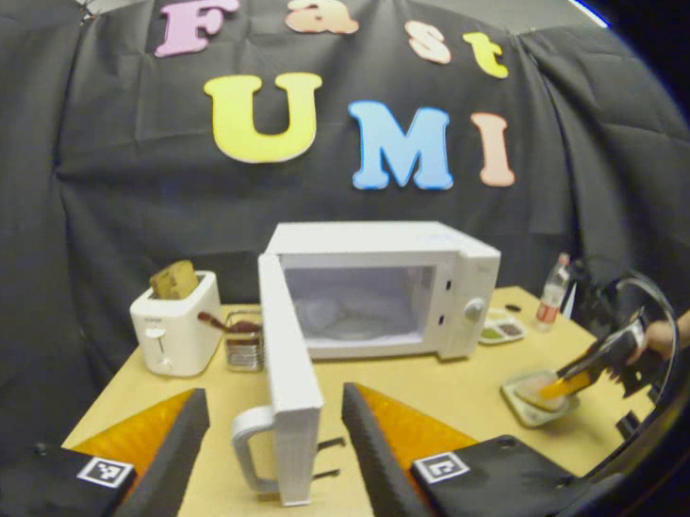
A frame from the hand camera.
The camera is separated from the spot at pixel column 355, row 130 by 83 cm.
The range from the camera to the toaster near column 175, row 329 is 44 cm.
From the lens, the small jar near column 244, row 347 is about 53 cm away.
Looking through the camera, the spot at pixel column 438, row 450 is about 8 cm away.
